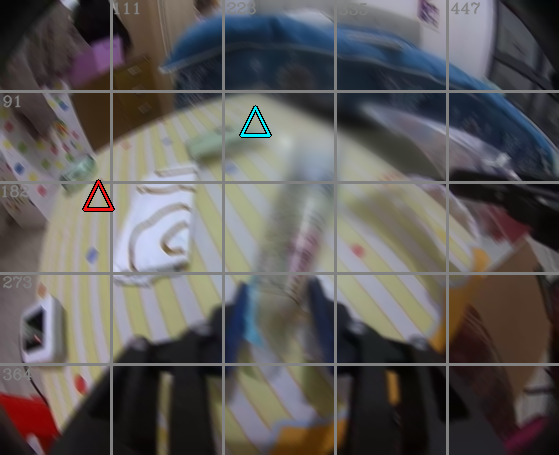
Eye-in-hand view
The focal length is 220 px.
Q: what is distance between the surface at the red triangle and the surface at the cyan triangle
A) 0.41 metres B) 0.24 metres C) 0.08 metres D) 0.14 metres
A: B
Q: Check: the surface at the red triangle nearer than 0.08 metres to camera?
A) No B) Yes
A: A
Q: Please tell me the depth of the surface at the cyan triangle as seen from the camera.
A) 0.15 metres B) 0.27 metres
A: B
